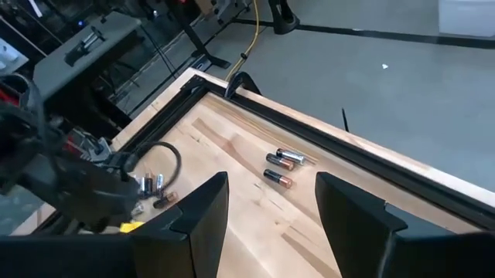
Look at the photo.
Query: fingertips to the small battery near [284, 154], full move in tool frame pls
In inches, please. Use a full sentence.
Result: You'd move 1.6 in to the right, 4.3 in down and 10.8 in forward.
